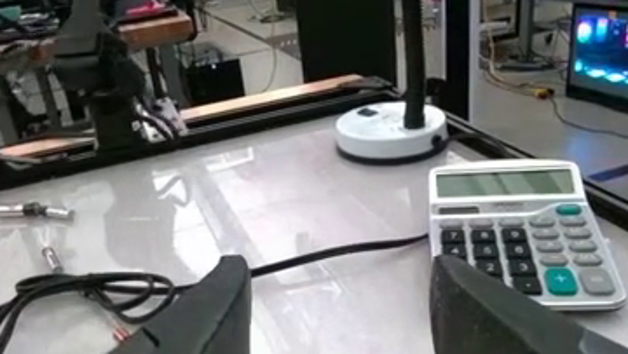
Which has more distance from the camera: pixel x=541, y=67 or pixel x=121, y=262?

Pixel x=541, y=67

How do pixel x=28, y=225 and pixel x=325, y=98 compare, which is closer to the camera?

Pixel x=28, y=225

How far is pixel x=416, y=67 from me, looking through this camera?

61.6 cm

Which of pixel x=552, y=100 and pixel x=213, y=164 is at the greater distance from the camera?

Pixel x=552, y=100

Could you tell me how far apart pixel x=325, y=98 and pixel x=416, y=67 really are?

21.5 cm

